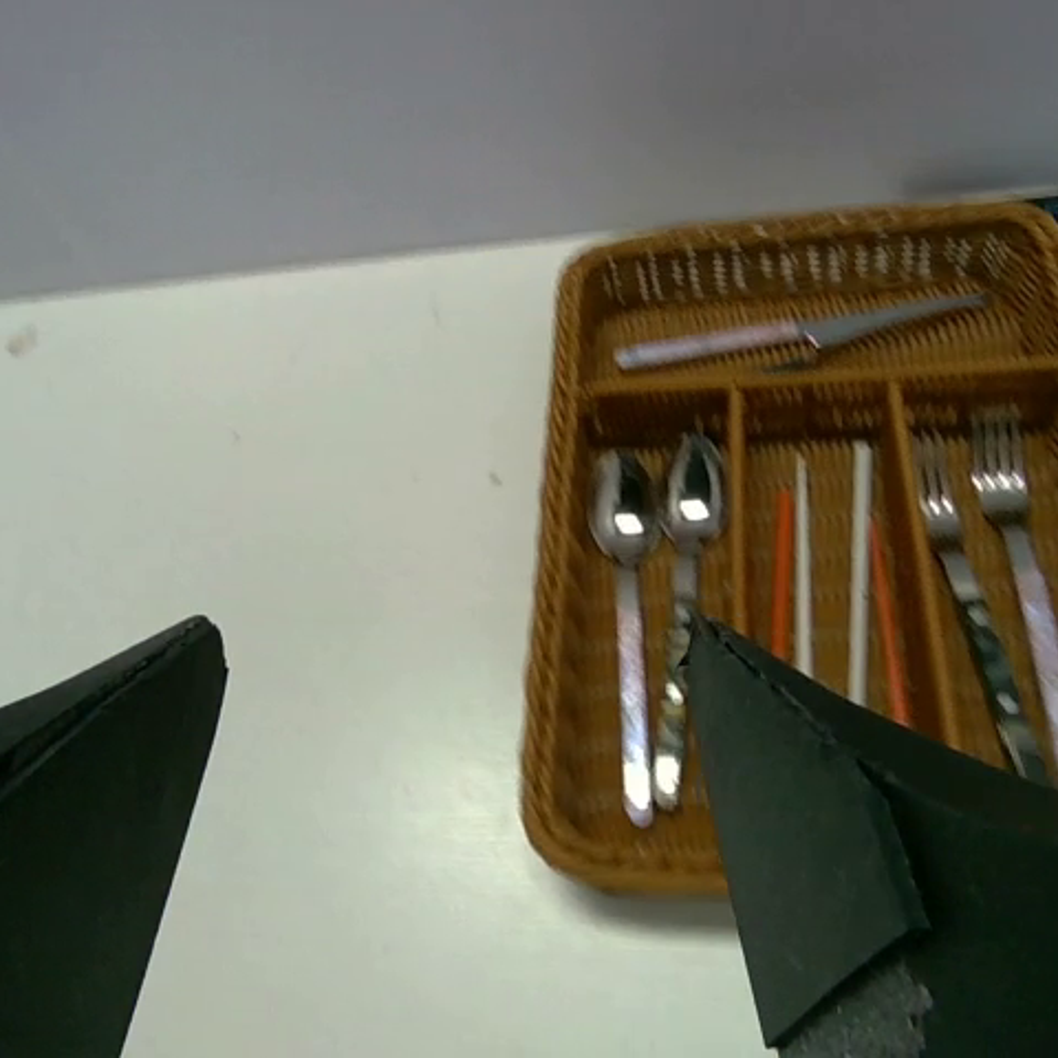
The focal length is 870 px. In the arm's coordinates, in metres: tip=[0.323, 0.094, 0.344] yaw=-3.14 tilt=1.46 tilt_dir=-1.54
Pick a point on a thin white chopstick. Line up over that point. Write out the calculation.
Thin white chopstick: pixel (858, 629)
Spot straight below the gripper: (643, 931)
Gap right in the image: about 0.126 m
Gap up in the image: about 0.142 m
Image right, in the arm's axes = (cos(yaw), sin(yaw)) = (cos(-3.14), sin(-3.14)) = (-1.000, -0.002)
Image up, in the arm's axes = (-sin(yaw), cos(yaw)) = (0.002, -1.000)
Move = gap right * image right + gap up * image up = 0.126 * (-1.000, -0.002) + 0.142 * (0.002, -1.000) = (-0.126, -0.142) m
Goal = tip + move = (0.323, 0.094) + (-0.126, -0.142) = (0.197, -0.048) m
Distance to move = sqrt((-0.126)^2 + (-0.142)^2) = 0.190 m
Already lined up (within 0.02 m)? 0.190 >= 0.02, so no
